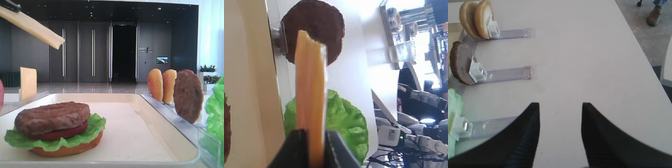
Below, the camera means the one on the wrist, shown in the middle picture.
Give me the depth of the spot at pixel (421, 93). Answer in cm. The spot at pixel (421, 93) sits about 177.0 cm away.
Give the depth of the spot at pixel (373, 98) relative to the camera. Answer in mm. About 1047 mm from the camera.
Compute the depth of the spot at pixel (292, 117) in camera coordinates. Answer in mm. Somewhere near 390 mm.
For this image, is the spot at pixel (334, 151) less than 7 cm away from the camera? No
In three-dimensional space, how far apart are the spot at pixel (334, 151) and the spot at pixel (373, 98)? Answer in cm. Somewhere around 95.8 cm.
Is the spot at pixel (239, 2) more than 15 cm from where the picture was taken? Yes
